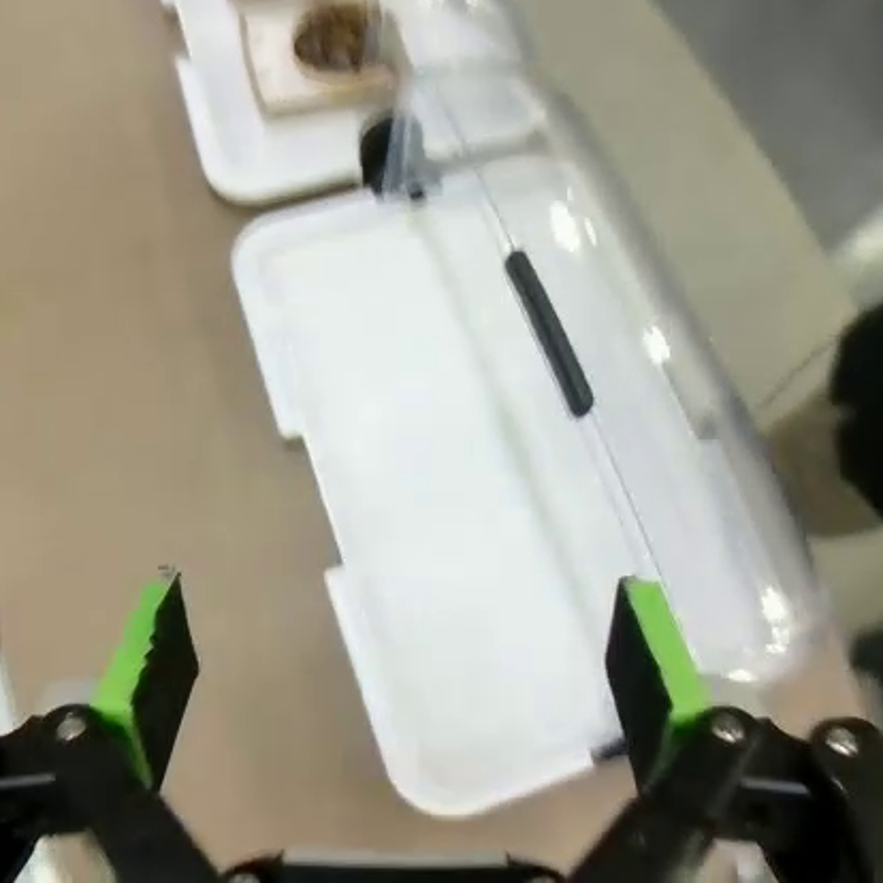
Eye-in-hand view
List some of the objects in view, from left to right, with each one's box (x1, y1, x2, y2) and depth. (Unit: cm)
1. white plastic tray: [235, 158, 791, 817]; 52.8 cm
2. brown food: [294, 0, 382, 75]; 68.5 cm
3. clear plastic cover: [373, 64, 823, 680]; 35.7 cm

